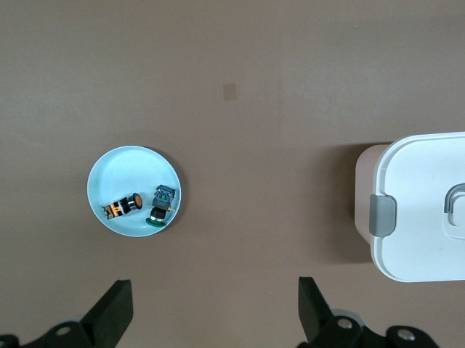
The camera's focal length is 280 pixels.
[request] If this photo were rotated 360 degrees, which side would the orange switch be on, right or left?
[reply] left
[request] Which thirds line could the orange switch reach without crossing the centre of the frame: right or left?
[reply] left
